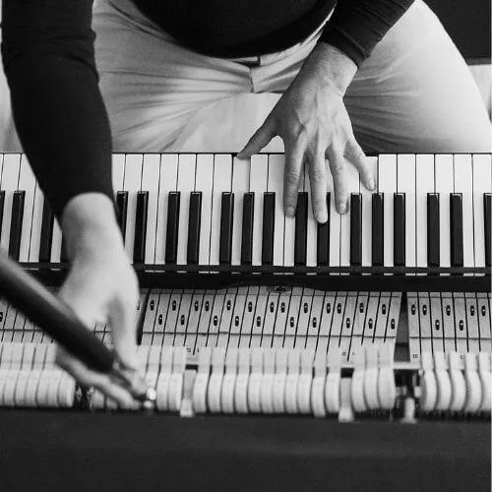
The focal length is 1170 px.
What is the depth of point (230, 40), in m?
1.558
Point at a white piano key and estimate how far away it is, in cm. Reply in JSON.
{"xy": [409, 203], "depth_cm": 148.0}
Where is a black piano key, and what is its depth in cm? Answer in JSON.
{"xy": [456, 229], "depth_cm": 146.3}
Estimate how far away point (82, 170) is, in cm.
118.5
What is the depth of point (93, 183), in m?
1.179
